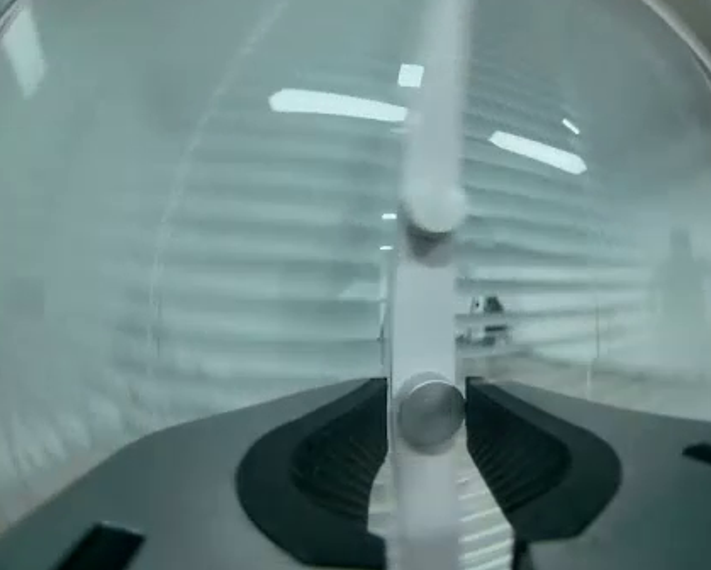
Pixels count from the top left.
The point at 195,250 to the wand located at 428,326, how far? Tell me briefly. About 5.9 inches.
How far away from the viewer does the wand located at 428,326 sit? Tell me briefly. I'd say 4.7 inches.
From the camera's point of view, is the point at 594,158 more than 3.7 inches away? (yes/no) Yes
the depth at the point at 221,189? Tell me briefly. It's about 6.6 inches away.
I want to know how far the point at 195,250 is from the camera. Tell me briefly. The point at 195,250 sits about 6.4 inches away.
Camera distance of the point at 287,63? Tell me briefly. Around 7.0 inches.
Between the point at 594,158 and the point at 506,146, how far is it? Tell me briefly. My estimate is 4.7 inches.
